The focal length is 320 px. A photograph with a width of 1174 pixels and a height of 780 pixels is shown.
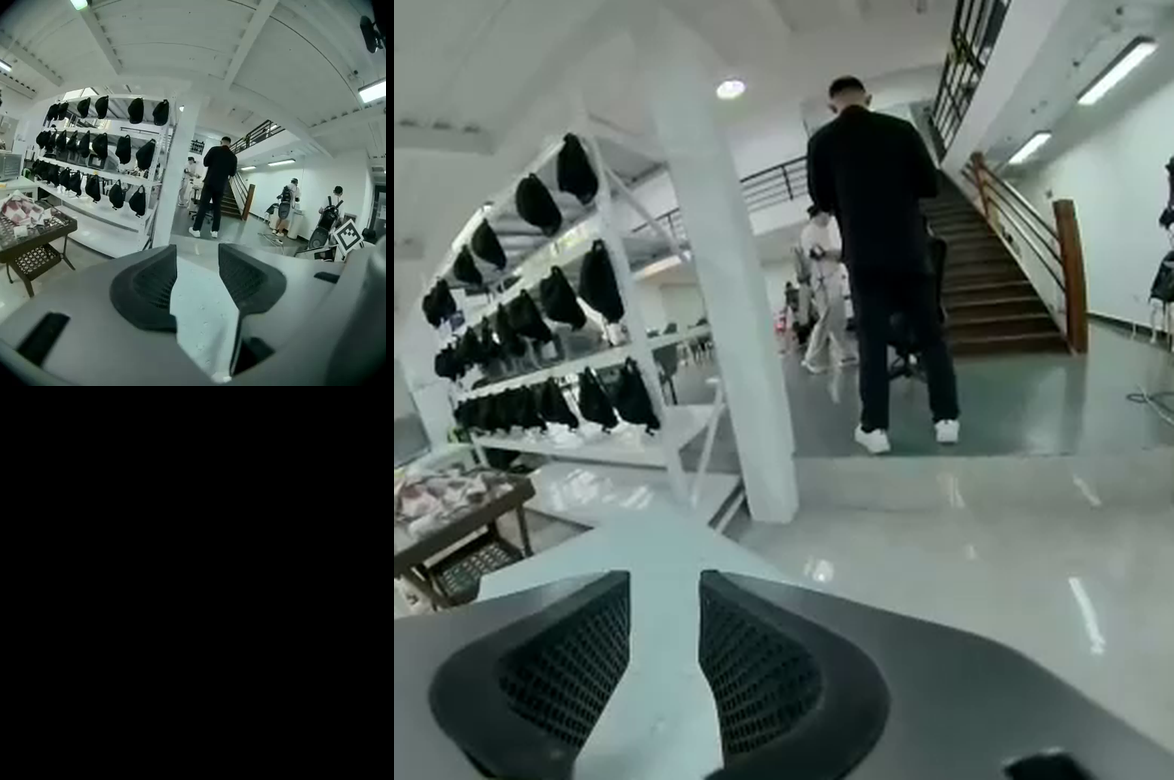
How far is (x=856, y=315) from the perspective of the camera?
1.528 metres

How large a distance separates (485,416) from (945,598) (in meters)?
2.380

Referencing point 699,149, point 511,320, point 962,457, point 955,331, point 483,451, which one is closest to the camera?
point 511,320

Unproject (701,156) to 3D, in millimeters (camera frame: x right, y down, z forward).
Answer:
(-283, -992, 1200)

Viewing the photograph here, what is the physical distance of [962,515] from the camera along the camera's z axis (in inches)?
59.58

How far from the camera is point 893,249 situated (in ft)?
4.490

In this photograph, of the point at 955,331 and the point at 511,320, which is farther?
the point at 955,331

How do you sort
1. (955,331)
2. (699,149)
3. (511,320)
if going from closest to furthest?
(511,320)
(699,149)
(955,331)

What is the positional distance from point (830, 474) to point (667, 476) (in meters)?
0.984

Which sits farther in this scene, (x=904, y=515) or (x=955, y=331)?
(x=955, y=331)

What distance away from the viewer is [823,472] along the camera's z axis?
162.8 centimetres

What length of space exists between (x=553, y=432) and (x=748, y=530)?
1.208 metres

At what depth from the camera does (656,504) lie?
1579 millimetres

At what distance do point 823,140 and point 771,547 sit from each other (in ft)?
6.051

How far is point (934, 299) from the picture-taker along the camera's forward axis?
4.771 ft

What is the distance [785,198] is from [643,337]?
618.8cm

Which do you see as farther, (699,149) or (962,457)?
(962,457)

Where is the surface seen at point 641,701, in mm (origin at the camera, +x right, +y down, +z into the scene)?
(-144, 392, 276)

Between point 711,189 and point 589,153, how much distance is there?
1.747 feet

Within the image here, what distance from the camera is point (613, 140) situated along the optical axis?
96.6 cm

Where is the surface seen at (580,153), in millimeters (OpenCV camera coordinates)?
(-590, -801, 792)

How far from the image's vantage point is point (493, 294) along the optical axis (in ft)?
6.067

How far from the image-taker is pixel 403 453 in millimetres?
929
